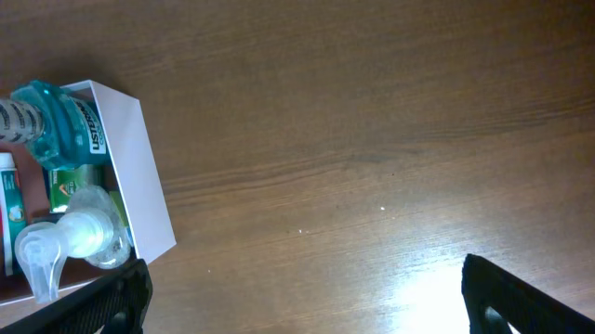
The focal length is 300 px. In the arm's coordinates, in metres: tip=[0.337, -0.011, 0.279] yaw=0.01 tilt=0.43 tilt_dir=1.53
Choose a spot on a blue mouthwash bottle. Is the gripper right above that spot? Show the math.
Blue mouthwash bottle: at (50, 121)
Going straight down, the gripper lands at: (291, 194)
Gap right in the image: about -0.198 m
Gap up in the image: about 0.071 m
Image right, in the arm's axes = (cos(yaw), sin(yaw)) = (cos(0.01), sin(0.01)) = (1.000, 0.010)
Image up, in the arm's axes = (-sin(yaw), cos(yaw)) = (-0.010, 1.000)
Move = gap right * image right + gap up * image up = -0.198 * (1.000, 0.010) + 0.071 * (-0.010, 1.000) = (-0.199, 0.069) m
New position = tip + move = (0.337, -0.011) + (-0.199, 0.069) = (0.138, 0.058) m
Distance to move = sqrt((-0.199)^2 + 0.069^2) = 0.211 m
Lined up (within 0.02 m)? 0.211 >= 0.02, so no
